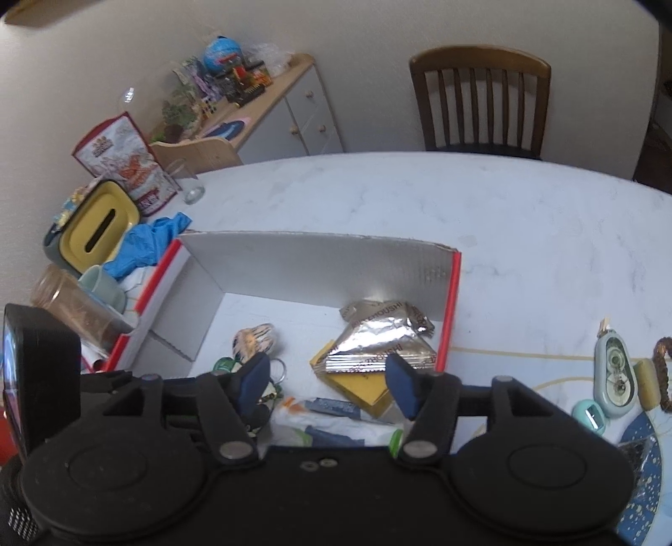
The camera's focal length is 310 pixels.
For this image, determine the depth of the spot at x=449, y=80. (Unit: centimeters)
77.4

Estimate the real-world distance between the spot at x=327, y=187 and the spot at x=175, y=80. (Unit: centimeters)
66.7

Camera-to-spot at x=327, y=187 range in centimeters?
45.0

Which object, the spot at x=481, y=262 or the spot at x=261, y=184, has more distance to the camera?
spot at x=261, y=184

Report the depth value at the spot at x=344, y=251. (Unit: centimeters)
24.8

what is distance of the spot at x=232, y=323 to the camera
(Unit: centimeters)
35.6

